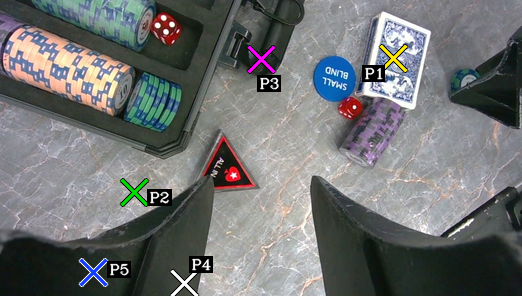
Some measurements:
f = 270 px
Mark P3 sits 0.244 metres from the camera.
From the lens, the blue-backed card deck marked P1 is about 0.284 metres away.
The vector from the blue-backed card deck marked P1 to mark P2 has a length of 0.297 metres.
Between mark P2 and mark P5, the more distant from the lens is mark P2.
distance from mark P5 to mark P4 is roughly 0.051 metres
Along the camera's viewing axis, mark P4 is 0.094 metres out.
